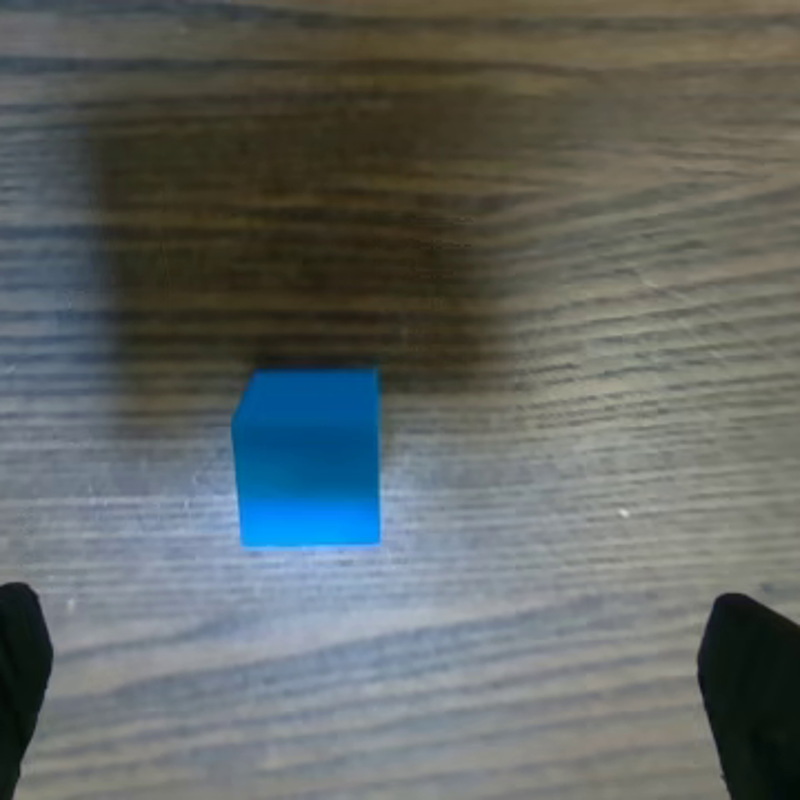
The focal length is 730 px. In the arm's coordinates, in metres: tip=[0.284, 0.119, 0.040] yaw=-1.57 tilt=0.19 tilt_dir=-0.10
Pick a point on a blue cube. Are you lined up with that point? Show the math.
Blue cube: pixel (310, 454)
Going straight down, the gripper lands at: (371, 522)
Gap right in the image ≈ -0.011 m
Gap up in the image ≈ 0.013 m
Image right, in the arm's axes = (cos(yaw), sin(yaw)) = (cos(-1.57), sin(-1.57)) = (0.001, -1.000)
Image up, in the arm's axes = (-sin(yaw), cos(yaw)) = (1.000, 0.001)
Move = gap right × image right + gap up × image up = -0.011 × (0.001, -1.000) + 0.013 × (1.000, 0.001) = (0.013, 0.011) m
New position = tip + move = (0.284, 0.119) + (0.013, 0.011) = (0.297, 0.130) m
Length of the move = √(0.013² + 0.011²) = 0.017 m
Lined up (within 0.02 m)? 0.017 < 0.02, so yes
